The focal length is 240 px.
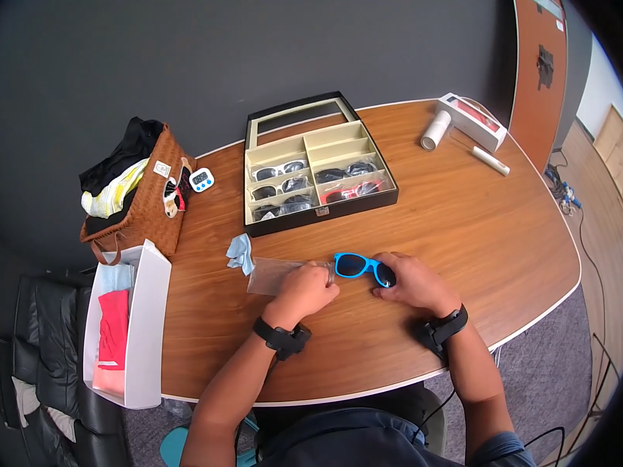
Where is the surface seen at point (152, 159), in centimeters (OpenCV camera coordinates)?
(-39.6, -18.9, 48.7)

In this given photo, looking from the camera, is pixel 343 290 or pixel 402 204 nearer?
pixel 343 290

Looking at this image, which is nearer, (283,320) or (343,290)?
(283,320)

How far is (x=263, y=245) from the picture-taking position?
1.717 ft

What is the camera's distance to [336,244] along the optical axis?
0.486 meters

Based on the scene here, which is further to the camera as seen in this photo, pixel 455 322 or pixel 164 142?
pixel 164 142

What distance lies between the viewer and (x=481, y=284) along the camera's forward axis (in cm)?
37.8

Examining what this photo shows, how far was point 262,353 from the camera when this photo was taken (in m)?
0.315

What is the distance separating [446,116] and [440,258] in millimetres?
411

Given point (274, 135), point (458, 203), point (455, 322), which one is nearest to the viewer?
point (455, 322)

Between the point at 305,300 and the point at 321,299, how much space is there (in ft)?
0.109

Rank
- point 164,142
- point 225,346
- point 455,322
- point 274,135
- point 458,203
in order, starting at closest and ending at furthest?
point 455,322, point 225,346, point 458,203, point 164,142, point 274,135

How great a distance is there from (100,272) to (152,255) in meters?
0.198

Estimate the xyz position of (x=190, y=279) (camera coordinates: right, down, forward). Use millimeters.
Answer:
(-284, 109, 509)

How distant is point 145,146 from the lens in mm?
522

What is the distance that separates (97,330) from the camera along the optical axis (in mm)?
382

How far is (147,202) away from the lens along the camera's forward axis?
44.6 centimetres

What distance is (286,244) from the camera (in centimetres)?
50.8

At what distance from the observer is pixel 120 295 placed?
39.3 centimetres

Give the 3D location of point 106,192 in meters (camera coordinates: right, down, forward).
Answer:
(-0.490, -0.101, 0.417)

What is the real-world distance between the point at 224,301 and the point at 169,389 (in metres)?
0.260

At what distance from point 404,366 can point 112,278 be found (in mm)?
695

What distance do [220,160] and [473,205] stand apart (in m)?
0.708
